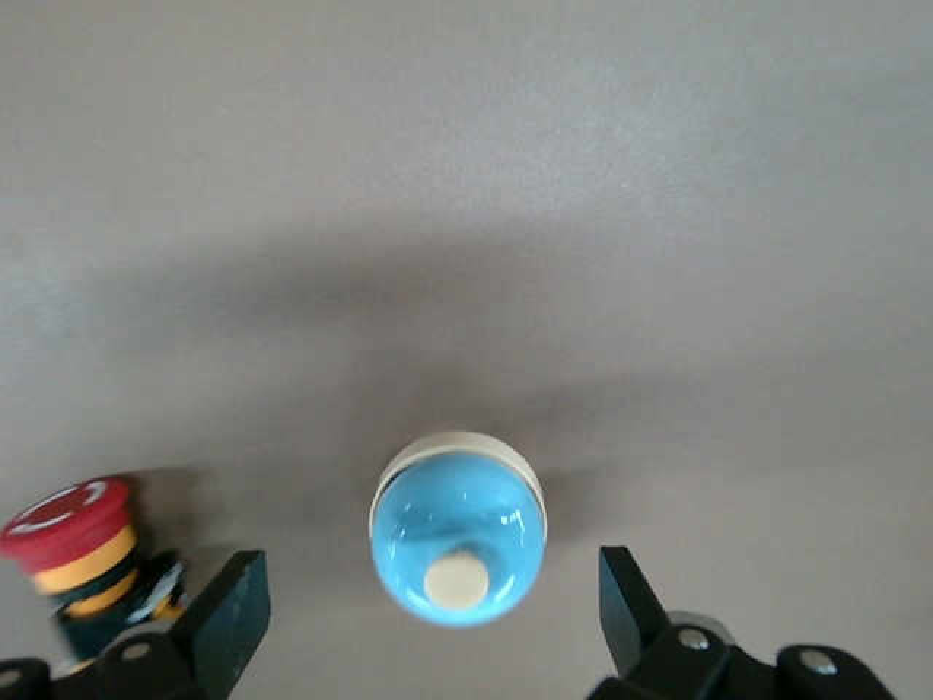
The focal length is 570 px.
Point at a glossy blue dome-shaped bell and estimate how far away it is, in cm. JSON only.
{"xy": [458, 521], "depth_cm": 17.4}
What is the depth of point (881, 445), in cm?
20.4
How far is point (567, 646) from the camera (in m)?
0.226
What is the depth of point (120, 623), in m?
0.193
